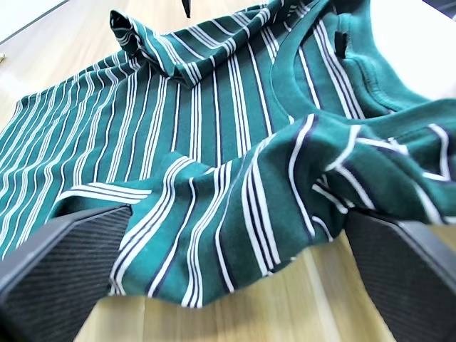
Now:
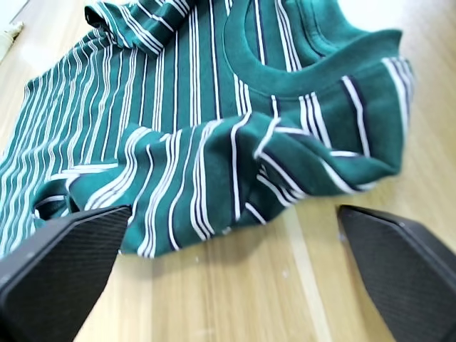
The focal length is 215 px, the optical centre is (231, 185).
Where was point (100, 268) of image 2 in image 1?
on the gripper
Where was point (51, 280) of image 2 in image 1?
on the gripper
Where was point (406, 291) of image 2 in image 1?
on the gripper
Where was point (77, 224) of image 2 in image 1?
on the gripper
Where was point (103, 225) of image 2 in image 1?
on the gripper
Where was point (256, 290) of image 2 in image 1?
out of view
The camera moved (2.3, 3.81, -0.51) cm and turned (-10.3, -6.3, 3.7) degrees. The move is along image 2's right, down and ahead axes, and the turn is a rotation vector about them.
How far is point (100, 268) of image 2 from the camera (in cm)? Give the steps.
Match in image 1: it moves with the camera, so can't triangulate
Estimated depth ≈ 7.5 cm
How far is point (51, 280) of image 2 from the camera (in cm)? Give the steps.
Match in image 1: it moves with the camera, so can't triangulate
Estimated depth ≈ 5.5 cm
